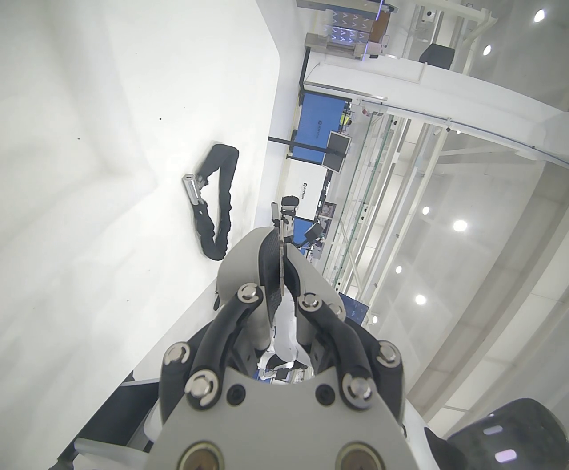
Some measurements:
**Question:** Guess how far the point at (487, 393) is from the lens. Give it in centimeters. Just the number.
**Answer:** 325.0

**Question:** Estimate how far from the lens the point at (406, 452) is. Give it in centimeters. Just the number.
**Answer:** 4.5

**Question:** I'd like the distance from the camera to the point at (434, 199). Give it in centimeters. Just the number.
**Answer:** 423.3

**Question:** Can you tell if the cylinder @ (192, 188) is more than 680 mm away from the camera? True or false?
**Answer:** false

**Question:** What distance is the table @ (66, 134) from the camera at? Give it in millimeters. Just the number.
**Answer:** 153

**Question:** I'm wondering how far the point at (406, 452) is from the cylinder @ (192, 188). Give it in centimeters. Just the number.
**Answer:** 35.7

